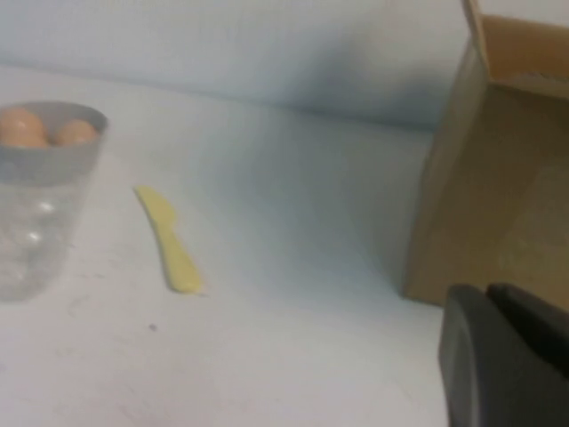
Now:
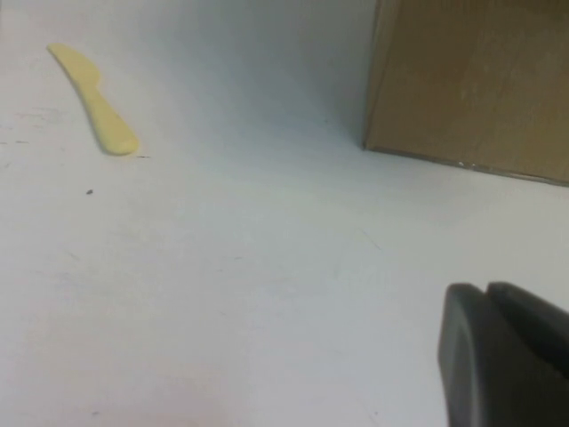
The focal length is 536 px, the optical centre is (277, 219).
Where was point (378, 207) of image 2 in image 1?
[418, 363]
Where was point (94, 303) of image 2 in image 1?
out of view
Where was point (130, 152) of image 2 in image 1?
[193, 290]
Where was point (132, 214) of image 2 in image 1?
[188, 352]
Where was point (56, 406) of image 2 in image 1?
out of view
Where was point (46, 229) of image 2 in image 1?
[113, 361]
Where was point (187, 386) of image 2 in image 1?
out of view
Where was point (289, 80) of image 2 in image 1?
[340, 228]
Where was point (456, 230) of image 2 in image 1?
hidden
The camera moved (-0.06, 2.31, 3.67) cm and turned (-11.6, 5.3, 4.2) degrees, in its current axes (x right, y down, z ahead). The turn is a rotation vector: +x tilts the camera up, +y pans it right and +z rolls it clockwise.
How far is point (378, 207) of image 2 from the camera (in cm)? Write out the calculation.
In image 1: (418, 363)
Lens distortion: small
With the camera's turn undone = (418, 363) rotated by (11.6, -5.3, -4.2) degrees = (368, 241)
Shift in y = 241 − 207 = 34 px
Pixels from centre = 241 − 219 = 22 px
Depth = (focal length × move down − pixels from centre × move ahead) ÷ shift = (536 × 2.31 − 22 × 3.67) ÷ 34 = (1238.16 − 80.74) ÷ 34 = 1157.42 ÷ 34 = 34.0 cm
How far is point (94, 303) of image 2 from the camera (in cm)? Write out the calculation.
In image 1: out of view, so can't triangulate
Depth ≈ 26.4 cm
